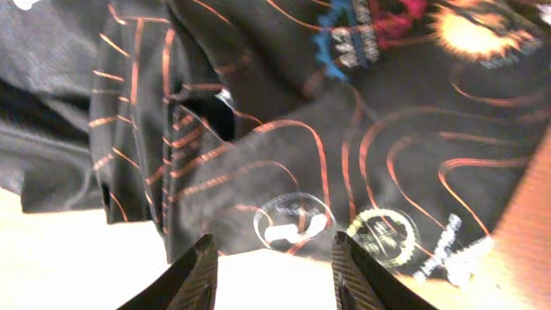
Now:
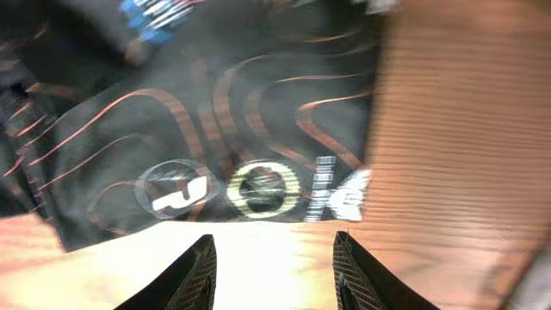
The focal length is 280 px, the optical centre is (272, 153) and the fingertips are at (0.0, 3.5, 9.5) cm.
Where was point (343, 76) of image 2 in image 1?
[500, 140]
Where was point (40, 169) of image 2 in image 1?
[175, 180]
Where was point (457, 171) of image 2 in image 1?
out of view
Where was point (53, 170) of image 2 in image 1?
[187, 183]
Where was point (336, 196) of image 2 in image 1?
[455, 259]
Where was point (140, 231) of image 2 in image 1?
[238, 253]
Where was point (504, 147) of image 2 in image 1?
out of view
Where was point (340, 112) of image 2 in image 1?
[486, 176]
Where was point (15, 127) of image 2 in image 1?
[168, 135]
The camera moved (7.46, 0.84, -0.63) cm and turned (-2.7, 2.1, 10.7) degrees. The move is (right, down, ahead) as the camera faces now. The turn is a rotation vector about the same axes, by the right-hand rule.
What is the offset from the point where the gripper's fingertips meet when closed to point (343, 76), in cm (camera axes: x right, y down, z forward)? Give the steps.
Match in image 1: (500, 140)
Lens distortion: small
Without the rotation = (500, 140) rotated by (2.7, -2.1, -10.7) degrees = (478, 87)
Shift in x = 478 - 343 = 135 px
Pixels from centre = 478 - 272 = 206 px
Depth = (focal length · move right - pixels from centre · move ahead) / shift = (280 · 7.46 - 206 · (-0.63)) / 135 = (2088.8 - (-129.78)) / 135 = 2218.58 / 135 = 16.4 cm
Right of the camera = (x - centre x) · depth / focal length = (343 - 272) · 16.4 / 280 = 4.2 cm
Down from the camera = (y - centre y) · depth / focal length = (76 - 153) · 16.4 / 280 = -4.5 cm
Offset = (right, down, depth) - fingertips = (4.2, -4.5, 16.4) - (0.0, 3.5, 9.5) = (4.2, -8.0, 6.9) cm
Between the fingers? no
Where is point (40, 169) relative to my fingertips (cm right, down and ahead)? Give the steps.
Match in image 1: (175, 180)
Lens distortion: small
Without the rotation = (175, 180) rotated by (2.7, -2.1, -10.7) degrees = (169, 186)
Shift in x = 169 - 40 = 129 px
Pixels from centre = 169 - 272 = -103 px
Depth = (focal length · move right - pixels from centre · move ahead) / shift = (280 · 7.46 - (-103) · (-0.63)) / 129 = (2088.8 - 64.89) / 129 = 2023.91 / 129 = 15.7 cm
Right of the camera ≈ -13.2 cm
Down from the camera ≈ 0.9 cm
Offset = (right, down, depth) - fingertips = (-13.2, 0.9, 15.7) - (0.0, 3.5, 9.5) = (-13.2, -2.6, 6.2) cm
Between the fingers? no
